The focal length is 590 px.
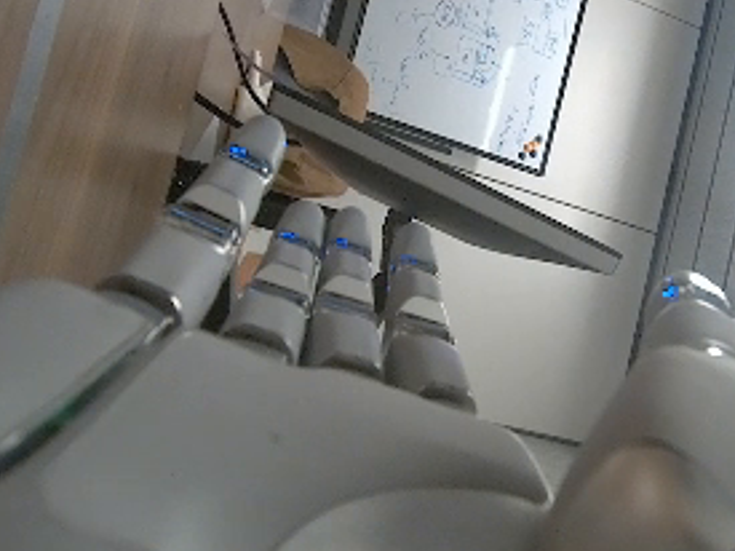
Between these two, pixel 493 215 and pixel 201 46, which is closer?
pixel 201 46

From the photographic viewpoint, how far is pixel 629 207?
2.279 meters

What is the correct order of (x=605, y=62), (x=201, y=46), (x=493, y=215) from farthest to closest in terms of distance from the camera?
(x=605, y=62) → (x=493, y=215) → (x=201, y=46)

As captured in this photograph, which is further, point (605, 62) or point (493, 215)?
point (605, 62)

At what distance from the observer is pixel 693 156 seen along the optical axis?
7.092 feet

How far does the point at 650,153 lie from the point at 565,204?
16.87 inches

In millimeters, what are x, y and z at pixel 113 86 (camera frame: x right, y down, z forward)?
(-132, -95, 341)

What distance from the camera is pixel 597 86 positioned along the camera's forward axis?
222.0cm

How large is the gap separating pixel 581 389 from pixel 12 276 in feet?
7.661

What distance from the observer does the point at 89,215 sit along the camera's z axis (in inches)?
14.35

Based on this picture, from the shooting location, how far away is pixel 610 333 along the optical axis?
7.631 feet

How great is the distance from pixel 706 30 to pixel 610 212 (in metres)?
0.829

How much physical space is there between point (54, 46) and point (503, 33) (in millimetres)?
1933

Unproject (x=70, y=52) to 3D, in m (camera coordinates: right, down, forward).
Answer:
(-0.127, -0.093, 0.283)

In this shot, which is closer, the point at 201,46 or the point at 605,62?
the point at 201,46

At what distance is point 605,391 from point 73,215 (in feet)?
7.731

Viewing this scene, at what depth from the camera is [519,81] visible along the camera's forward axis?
1989 mm

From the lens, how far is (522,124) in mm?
2009

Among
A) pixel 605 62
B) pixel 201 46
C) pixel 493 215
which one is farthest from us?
pixel 605 62

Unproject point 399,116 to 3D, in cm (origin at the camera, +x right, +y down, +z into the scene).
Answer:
(12.1, -50.0, 197.7)

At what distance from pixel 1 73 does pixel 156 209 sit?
0.850 feet

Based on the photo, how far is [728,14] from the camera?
2.102m

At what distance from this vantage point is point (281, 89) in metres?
0.532
